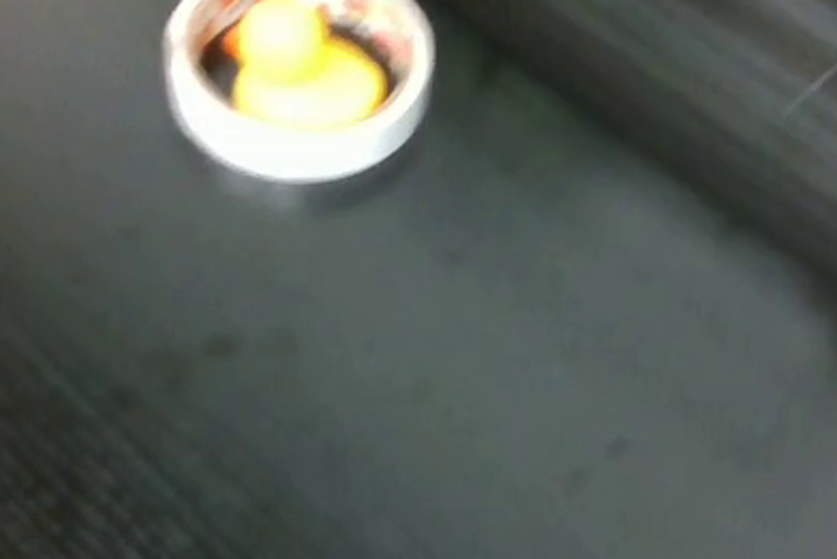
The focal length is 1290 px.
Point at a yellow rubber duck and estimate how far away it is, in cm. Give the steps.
Position in the image: (305, 78)
Opposite edges: (308, 127), (312, 7)
Size in the image = sqrt((312 - 308)^2 + (127 - 7)^2) = 120 px
Physical size ≈ 4.2 cm
Depth = focal length * physical size / size in the image = 1290 * 4.2 / 120 = 45.1 cm
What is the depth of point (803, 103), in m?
0.47
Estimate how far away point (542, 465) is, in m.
0.41
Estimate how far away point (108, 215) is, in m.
0.44
